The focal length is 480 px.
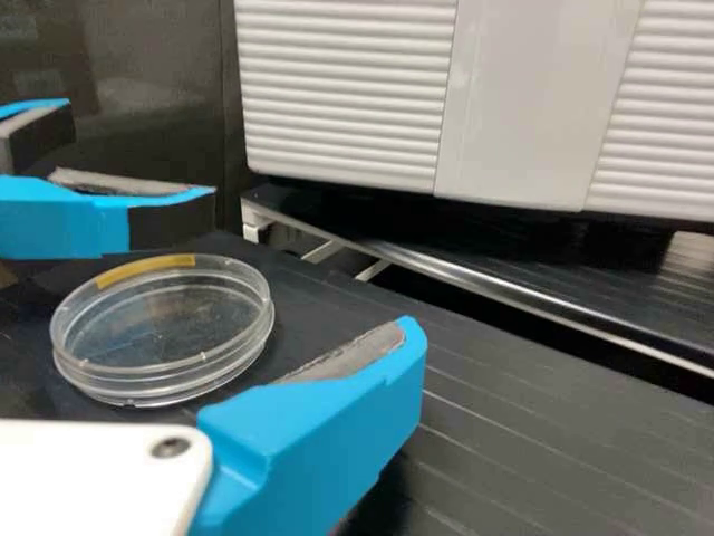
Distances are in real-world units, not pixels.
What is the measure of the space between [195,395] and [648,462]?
16.7 centimetres

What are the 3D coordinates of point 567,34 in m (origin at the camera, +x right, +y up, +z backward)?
(0.097, 0.107, -0.226)

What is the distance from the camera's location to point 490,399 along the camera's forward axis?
0.641 feet

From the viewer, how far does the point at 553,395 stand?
198mm

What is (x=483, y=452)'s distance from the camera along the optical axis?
0.173m

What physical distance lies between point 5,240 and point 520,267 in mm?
258

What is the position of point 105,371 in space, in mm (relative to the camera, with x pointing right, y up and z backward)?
(-92, -38, -180)

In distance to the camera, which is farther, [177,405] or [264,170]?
[264,170]

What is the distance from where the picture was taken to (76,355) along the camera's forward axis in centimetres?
20.5

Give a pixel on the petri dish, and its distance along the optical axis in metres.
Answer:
(162, 324), 0.227 metres

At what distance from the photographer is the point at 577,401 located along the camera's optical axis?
0.196 metres

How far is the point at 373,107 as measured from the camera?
0.265 meters

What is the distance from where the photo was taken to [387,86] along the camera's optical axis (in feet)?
0.845

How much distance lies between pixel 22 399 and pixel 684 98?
1.025 ft

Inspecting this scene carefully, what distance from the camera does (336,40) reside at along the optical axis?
0.828ft

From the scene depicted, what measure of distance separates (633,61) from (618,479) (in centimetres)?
18.1

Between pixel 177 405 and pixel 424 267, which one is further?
pixel 424 267
